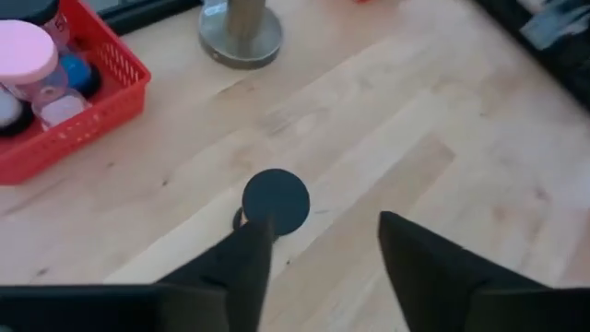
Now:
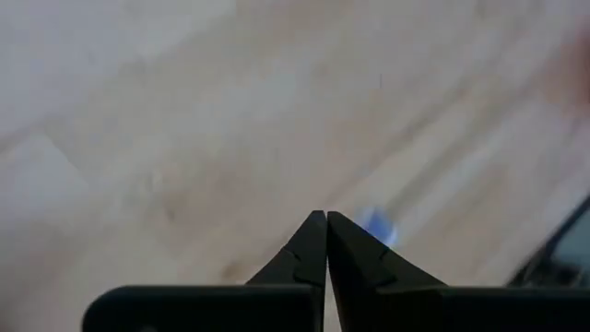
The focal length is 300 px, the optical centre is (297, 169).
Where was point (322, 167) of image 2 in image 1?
out of view
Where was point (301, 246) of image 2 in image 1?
on the gripper
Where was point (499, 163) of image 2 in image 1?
out of view
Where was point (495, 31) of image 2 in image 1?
[513, 227]
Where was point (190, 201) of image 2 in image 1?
out of view
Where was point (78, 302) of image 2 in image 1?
out of view
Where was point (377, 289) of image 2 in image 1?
on the gripper
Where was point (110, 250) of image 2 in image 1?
out of view
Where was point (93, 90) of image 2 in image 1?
out of view
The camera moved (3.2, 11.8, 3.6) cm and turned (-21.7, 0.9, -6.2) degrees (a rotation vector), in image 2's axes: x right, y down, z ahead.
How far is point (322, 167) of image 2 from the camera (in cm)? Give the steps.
Match in image 1: out of view, so can't triangulate
Estimated depth: about 28.7 cm
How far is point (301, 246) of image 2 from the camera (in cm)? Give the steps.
Match in image 1: it moves with the camera, so can't triangulate
Estimated depth: about 7.6 cm
